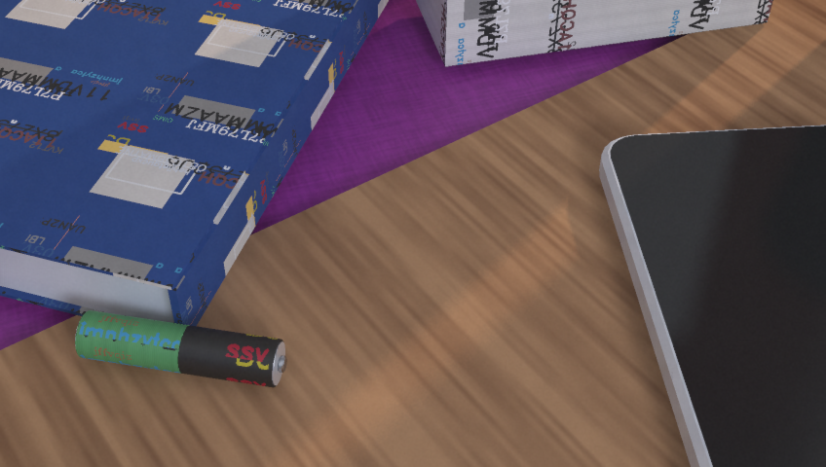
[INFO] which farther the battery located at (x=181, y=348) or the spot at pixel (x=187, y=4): The spot at pixel (x=187, y=4).
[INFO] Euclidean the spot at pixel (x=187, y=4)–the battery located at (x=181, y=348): 119 mm.
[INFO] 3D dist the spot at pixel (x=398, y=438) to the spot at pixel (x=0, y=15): 170 mm.
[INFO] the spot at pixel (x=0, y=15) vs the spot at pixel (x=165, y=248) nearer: The spot at pixel (x=165, y=248).
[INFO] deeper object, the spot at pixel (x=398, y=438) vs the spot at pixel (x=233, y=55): The spot at pixel (x=233, y=55).
